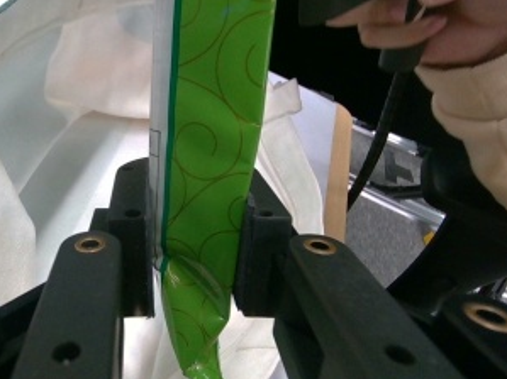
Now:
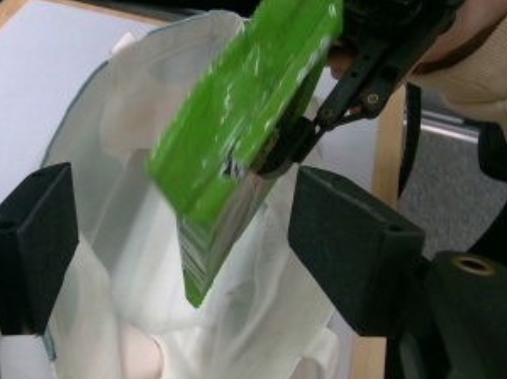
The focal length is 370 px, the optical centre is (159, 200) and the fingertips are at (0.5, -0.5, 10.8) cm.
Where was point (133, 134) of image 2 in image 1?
[86, 90]
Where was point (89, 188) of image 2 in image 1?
[20, 133]
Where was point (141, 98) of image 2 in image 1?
[104, 49]
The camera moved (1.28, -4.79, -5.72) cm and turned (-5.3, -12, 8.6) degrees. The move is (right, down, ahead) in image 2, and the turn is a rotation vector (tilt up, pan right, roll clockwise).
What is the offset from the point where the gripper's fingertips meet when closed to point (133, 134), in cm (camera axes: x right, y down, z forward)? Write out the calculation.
Match in image 1: (86, 90)
Lens distortion: small
Without the rotation = (86, 90) rotated by (5.3, 12, -8.6) degrees = (145, 61)
Parallax in y = 61 − 134 = -73 px
Pixels from centre = 61 − 200 = -139 px
Depth = (focal length × move down − pixels from centre × move ahead) / parallax = (370 × (-4.79) − (-139) × (-5.72)) / (-73) = (-1772.3 − 795.08) / (-73) = -2567.38 / (-73) = 35.2 cm
Right of the camera = (x − centre x) × depth / focal length = (133 − 159) × 35.2 / 370 = -2.5 cm
Down from the camera = (y − centre y) × depth / focal length = (134 − 200) × 35.2 / 370 = -6.3 cm
From the fingertips = (right, down, depth) − fingertips = (-2.5, -6.3, 35.2) − (0.5, -0.5, 10.8) = (-3.0, -5.8, 24.4) cm
If I closed now, would that point be between the fingertips? no
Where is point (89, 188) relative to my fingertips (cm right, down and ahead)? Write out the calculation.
Match in image 1: (20, 133)
Lens distortion: small
Without the rotation = (20, 133) rotated by (5.3, 12, -8.6) degrees = (91, 117)
Parallax in y = 117 − 188 = -71 px
Pixels from centre = 117 − 200 = -83 px
Depth = (focal length × move down − pixels from centre × move ahead) / parallax = (370 × (-4.79) − (-83) × (-5.72)) / (-71) = (-1772.3 − 474.76) / (-71) = -2247.06 / (-71) = 31.6 cm
Right of the camera = (x − centre x) × depth / focal length = (89 − 159) × 31.6 / 370 = -6.0 cm
Down from the camera = (y − centre y) × depth / focal length = (188 − 200) × 31.6 / 370 = -1.0 cm
From the fingertips = (right, down, depth) − fingertips = (-6.0, -1.0, 31.6) − (0.5, -0.5, 10.8) = (-6.5, -0.5, 20.8) cm
If I closed now, would that point be between the fingertips? no
